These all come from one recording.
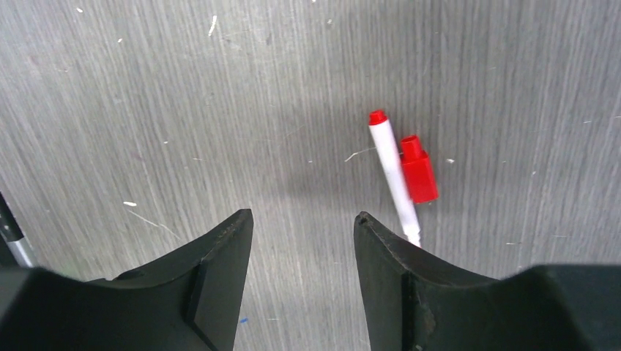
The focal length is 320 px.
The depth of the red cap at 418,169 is 15.6 centimetres.
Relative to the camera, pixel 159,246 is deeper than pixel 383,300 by 12.2 centimetres.
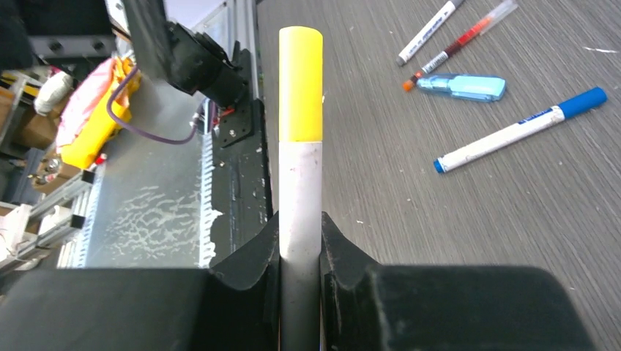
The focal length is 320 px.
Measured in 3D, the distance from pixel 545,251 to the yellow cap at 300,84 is 27.0 centimetres.
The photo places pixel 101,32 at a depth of 18.5 centimetres.
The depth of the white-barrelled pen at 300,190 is 8.4 centimetres.
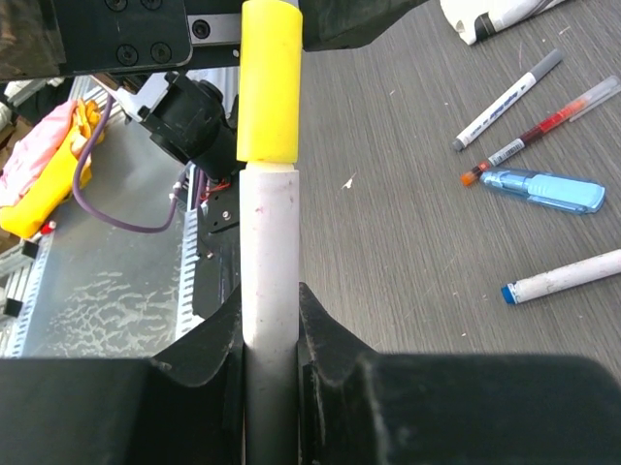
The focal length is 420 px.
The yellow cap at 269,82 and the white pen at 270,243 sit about 3.1 centimetres from each other.
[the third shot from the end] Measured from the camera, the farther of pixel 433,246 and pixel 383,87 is pixel 433,246.
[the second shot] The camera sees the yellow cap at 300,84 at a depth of 8.1 centimetres.
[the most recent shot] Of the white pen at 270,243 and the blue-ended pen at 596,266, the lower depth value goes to the white pen.
